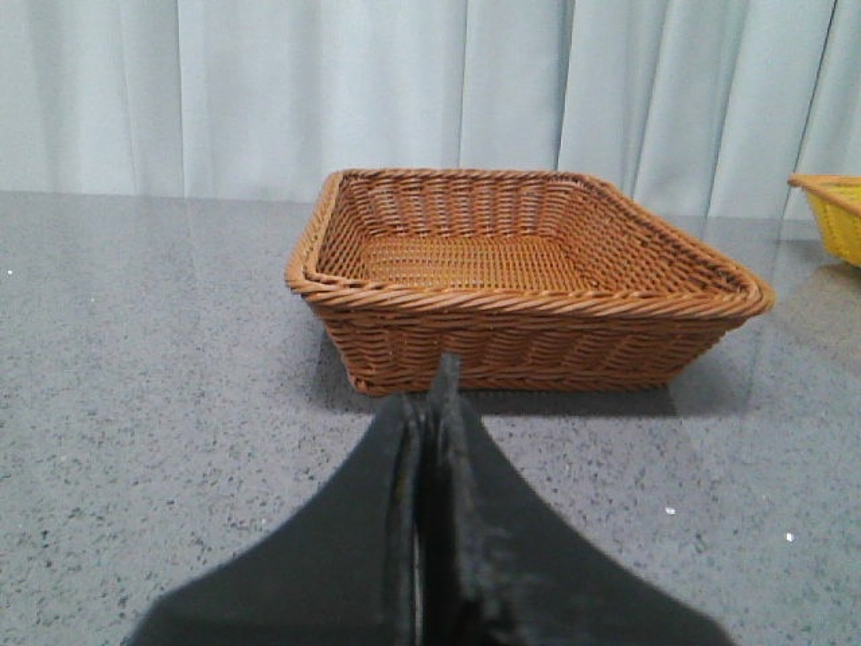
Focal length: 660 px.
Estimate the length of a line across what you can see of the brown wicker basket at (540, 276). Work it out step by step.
Actual span ≈ 23.5 cm
Opposite edges: (287, 281), (762, 281)
Span in pixels = 762 − 287 = 475 px
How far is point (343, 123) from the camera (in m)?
0.749
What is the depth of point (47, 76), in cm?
71.7
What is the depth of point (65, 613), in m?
0.206
